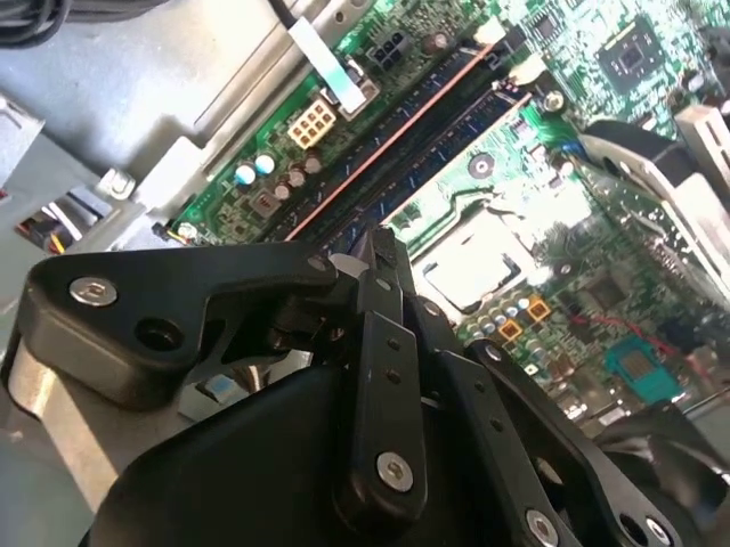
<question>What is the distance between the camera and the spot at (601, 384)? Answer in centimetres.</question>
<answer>26.2</answer>
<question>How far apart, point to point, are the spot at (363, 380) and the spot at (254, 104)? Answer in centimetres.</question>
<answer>15.8</answer>
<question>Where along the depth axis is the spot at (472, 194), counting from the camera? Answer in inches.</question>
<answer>8.3</answer>
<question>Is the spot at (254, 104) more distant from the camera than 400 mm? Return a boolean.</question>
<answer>False</answer>
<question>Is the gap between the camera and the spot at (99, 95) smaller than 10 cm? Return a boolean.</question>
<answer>False</answer>
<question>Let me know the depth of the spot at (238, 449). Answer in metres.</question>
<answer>0.063</answer>
